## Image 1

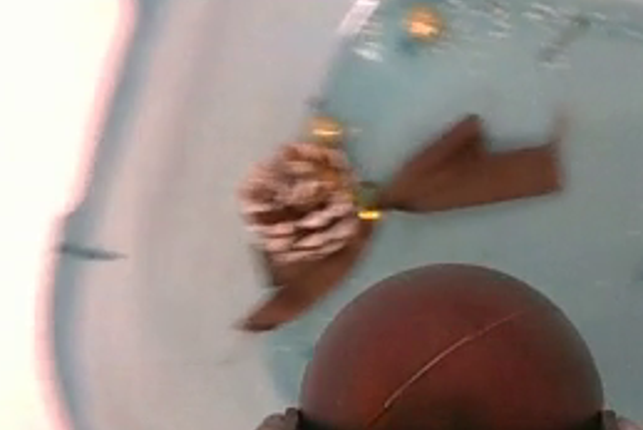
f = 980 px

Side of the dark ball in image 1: right.
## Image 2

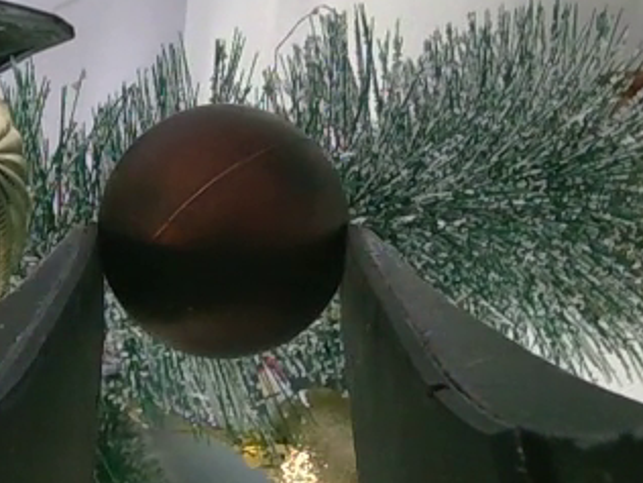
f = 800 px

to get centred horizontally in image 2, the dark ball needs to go right.
